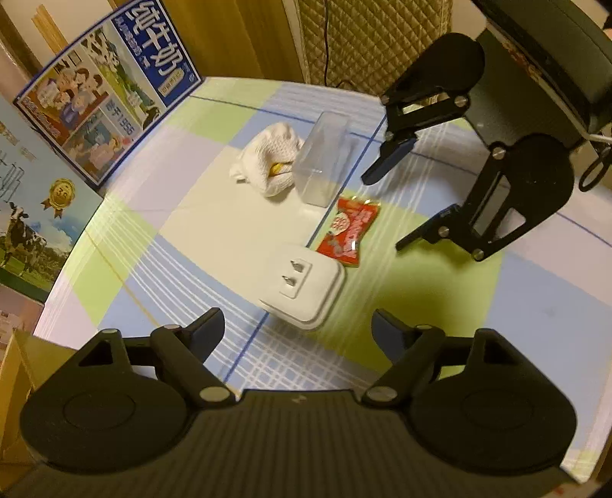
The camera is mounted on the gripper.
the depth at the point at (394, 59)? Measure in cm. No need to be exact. Approximately 60cm.
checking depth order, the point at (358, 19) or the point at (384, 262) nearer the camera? The point at (384, 262) is closer.
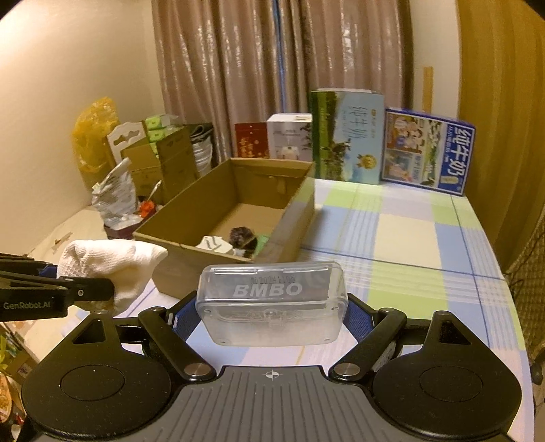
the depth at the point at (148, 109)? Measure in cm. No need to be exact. Approximately 171cm.
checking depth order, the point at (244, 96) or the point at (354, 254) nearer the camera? The point at (354, 254) is closer.
